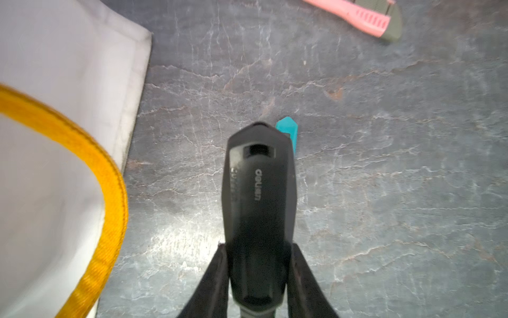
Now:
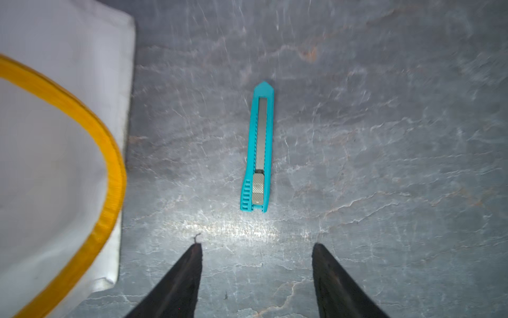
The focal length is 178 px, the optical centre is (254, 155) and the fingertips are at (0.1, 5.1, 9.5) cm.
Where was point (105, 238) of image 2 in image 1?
[92, 300]
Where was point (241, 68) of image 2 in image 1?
[263, 99]
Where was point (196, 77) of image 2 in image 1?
[213, 103]
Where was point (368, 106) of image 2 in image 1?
[390, 151]
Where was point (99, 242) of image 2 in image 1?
[84, 307]
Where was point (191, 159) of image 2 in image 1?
[199, 192]
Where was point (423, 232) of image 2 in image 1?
[438, 285]
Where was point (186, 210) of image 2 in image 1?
[187, 249]
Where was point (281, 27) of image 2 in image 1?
[308, 63]
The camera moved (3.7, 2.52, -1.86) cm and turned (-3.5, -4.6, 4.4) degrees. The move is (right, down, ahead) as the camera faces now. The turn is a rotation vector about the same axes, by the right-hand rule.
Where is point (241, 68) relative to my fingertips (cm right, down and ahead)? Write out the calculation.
Match in image 1: (263, 99)
Lens distortion: small
Without the rotation = (263, 99) rotated by (3.5, 4.6, -4.4) degrees = (273, 85)
Disparity in x = 273 - 241 = 32 px
Pixels from centre = 273 - 254 = 19 px
Depth = (focal length · move right - pixels from centre · move ahead) / disparity = (178 · 3.7 - 19 · (-1.86)) / 32 = (658.6 - (-35.34)) / 32 = 693.94 / 32 = 21.7 cm
Right of the camera ≈ -1.6 cm
Down from the camera ≈ -9.8 cm
From the fingertips = (right, down, depth) - fingertips = (-1.6, -9.8, 21.7) - (0.1, 5.1, 9.5) = (-1.7, -14.9, 12.2) cm
Is that point where the fingertips would close? no
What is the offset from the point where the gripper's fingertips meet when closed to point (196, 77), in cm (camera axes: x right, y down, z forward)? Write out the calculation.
Match in image 1: (213, 103)
Lens distortion: small
Without the rotation = (213, 103) rotated by (3.5, 4.6, -4.4) degrees = (223, 95)
Disparity in x = 223 - 196 = 27 px
Pixels from centre = 223 - 254 = -31 px
Depth = (focal length · move right - pixels from centre · move ahead) / disparity = (178 · 3.7 - (-31) · (-1.86)) / 27 = (658.6 - 57.66) / 27 = 600.94 / 27 = 22.3 cm
Right of the camera ≈ -7.3 cm
Down from the camera ≈ -9.1 cm
From the fingertips = (right, down, depth) - fingertips = (-7.3, -9.1, 22.3) - (0.1, 5.1, 9.5) = (-7.4, -14.2, 12.8) cm
Is that point where the fingertips would close? no
